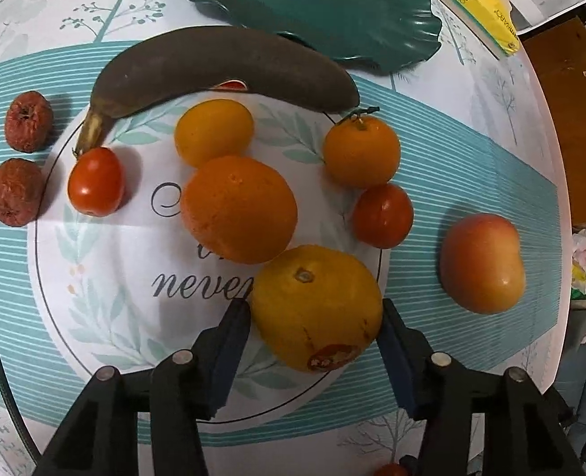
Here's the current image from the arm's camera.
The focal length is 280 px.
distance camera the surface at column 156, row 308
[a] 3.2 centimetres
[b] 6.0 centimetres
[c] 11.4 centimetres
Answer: [c] 11.4 centimetres
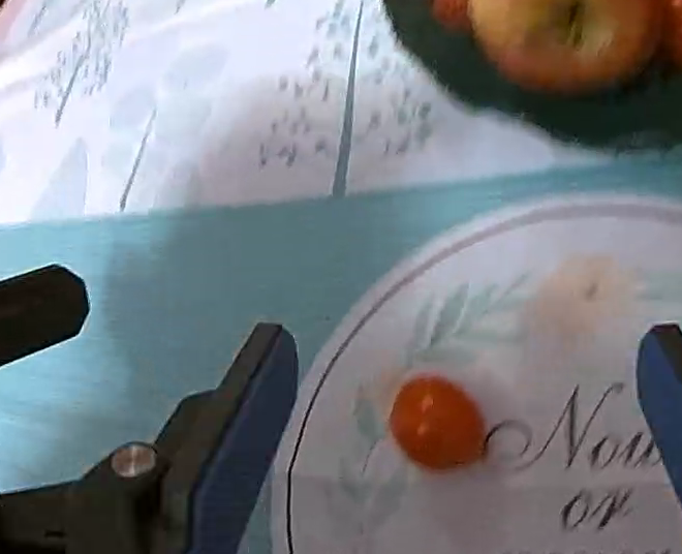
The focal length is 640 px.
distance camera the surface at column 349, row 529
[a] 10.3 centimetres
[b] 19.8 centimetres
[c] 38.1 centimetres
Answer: [b] 19.8 centimetres
